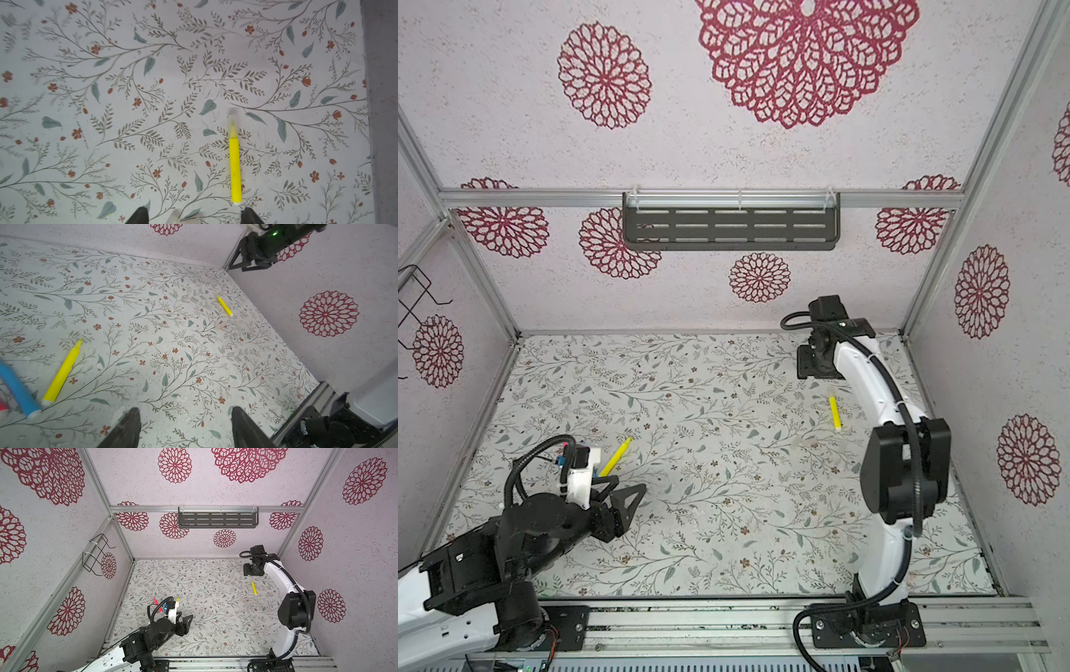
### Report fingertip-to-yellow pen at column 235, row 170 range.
163mm

